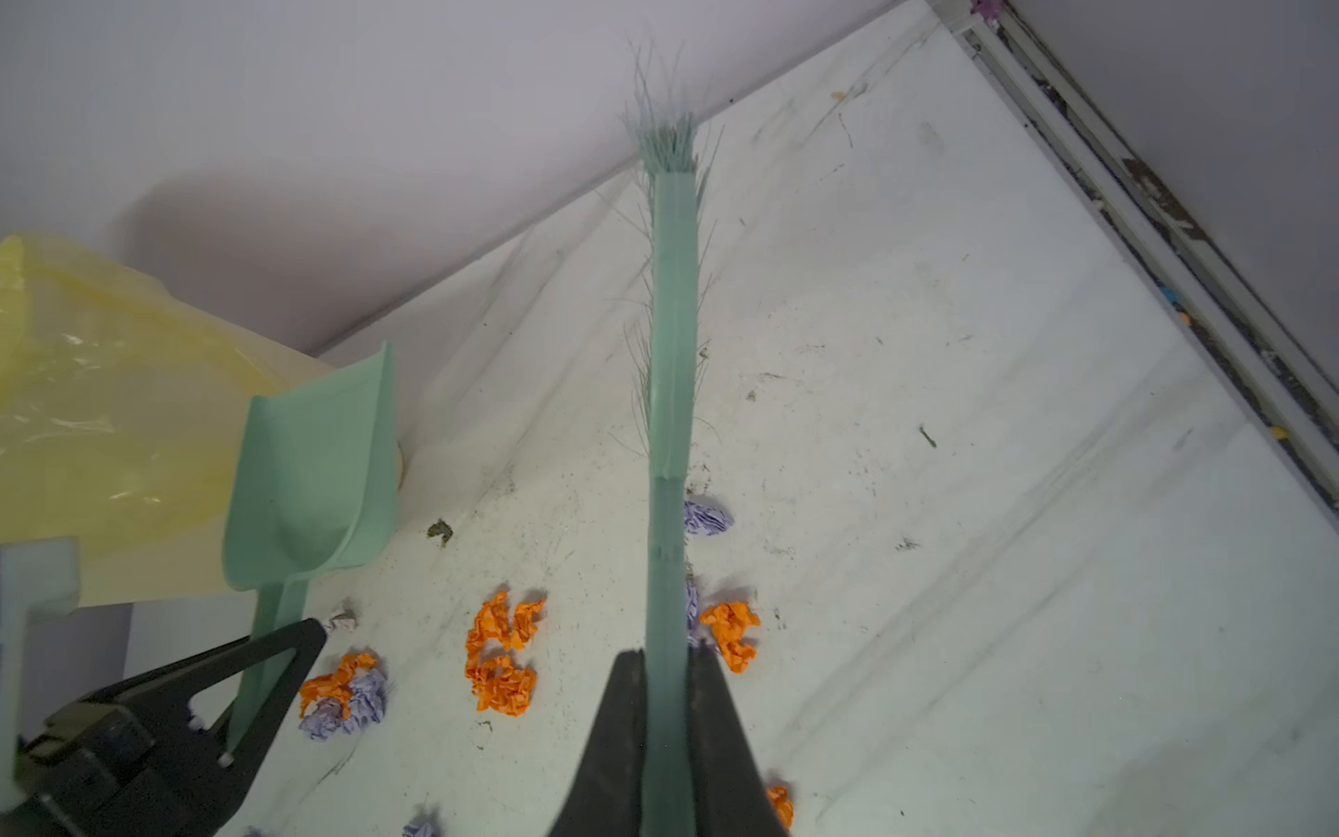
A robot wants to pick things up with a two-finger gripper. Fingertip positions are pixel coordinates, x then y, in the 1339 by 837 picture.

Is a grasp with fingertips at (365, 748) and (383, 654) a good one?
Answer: Yes

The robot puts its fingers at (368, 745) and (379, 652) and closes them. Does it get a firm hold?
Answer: Yes

